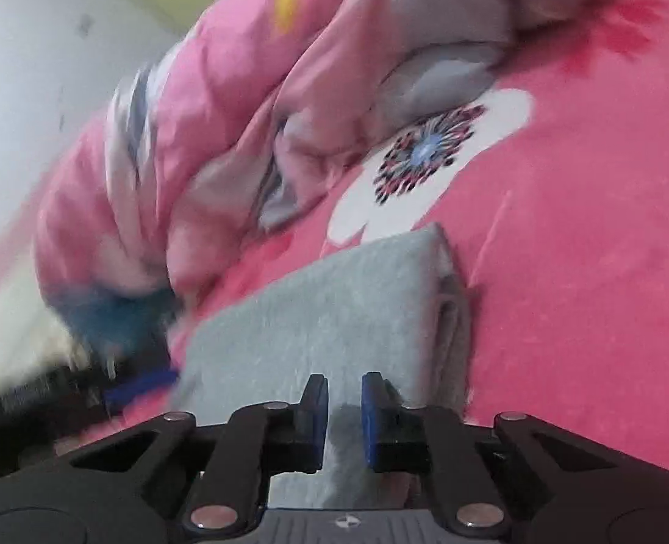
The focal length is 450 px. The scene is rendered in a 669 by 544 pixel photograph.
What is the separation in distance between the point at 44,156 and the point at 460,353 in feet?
5.894

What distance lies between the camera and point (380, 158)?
48.1 cm

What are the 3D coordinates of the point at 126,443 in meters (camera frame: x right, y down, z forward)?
(-0.040, 0.033, 0.076)

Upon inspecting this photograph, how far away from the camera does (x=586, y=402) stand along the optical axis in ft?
0.422

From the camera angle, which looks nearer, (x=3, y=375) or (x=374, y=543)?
(x=374, y=543)

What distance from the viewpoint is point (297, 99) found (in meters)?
0.483

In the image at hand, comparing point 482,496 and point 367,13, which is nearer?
point 482,496

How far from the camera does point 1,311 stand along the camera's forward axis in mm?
1138

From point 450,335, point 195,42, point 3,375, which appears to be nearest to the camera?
point 450,335

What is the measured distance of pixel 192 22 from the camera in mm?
2130

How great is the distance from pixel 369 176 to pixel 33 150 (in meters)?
1.577

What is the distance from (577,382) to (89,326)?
0.812m

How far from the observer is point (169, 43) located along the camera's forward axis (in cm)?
211.6

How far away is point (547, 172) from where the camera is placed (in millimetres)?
237

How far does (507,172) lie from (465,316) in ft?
0.398

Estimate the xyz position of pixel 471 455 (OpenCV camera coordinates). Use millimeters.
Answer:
(24, 32, 72)

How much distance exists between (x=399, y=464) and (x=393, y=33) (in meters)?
0.413

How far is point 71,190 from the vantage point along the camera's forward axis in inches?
22.70

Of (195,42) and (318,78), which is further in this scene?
(195,42)

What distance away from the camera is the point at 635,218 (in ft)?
0.528

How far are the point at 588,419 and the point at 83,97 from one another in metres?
2.099

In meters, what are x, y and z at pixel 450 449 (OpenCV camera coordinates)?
(0.021, 0.032, 0.075)

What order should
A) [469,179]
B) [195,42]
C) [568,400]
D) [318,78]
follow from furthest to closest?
1. [195,42]
2. [318,78]
3. [469,179]
4. [568,400]
